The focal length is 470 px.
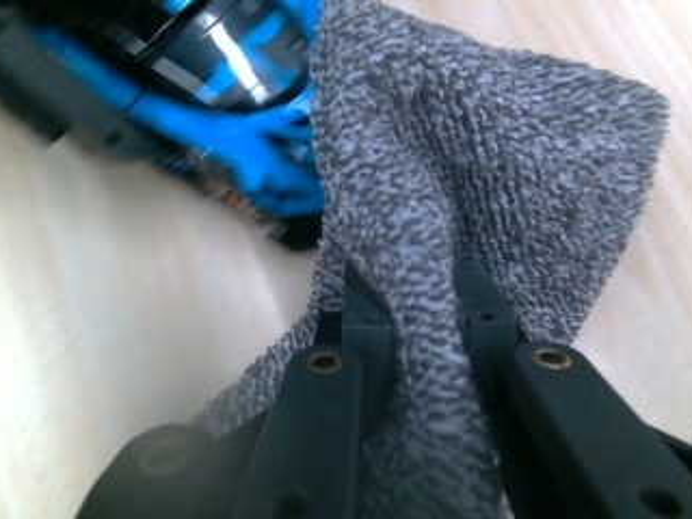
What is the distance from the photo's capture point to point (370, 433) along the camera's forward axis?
0.079 m

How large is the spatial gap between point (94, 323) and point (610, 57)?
0.181 m

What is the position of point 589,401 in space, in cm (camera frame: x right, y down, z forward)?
(3.2, 1.9, 6.0)

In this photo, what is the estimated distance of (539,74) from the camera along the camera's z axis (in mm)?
94

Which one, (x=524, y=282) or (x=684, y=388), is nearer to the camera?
(x=524, y=282)

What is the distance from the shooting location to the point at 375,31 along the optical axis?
9.3 centimetres

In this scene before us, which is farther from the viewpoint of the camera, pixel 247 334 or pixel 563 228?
pixel 247 334

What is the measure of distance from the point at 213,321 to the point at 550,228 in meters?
0.086

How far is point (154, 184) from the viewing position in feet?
0.447

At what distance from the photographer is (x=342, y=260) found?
9.4cm

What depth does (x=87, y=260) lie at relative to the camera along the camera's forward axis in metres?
0.129

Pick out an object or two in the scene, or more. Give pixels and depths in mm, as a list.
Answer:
- car (234, 120): 117 mm

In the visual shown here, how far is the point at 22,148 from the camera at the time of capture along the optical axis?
0.453ft

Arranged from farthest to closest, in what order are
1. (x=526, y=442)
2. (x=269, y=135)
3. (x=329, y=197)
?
(x=269, y=135)
(x=329, y=197)
(x=526, y=442)

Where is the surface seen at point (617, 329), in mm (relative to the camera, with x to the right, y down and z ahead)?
(77, 20, 129)

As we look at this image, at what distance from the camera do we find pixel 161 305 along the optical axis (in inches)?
4.98

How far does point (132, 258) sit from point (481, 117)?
9.7 centimetres

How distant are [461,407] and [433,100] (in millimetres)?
57
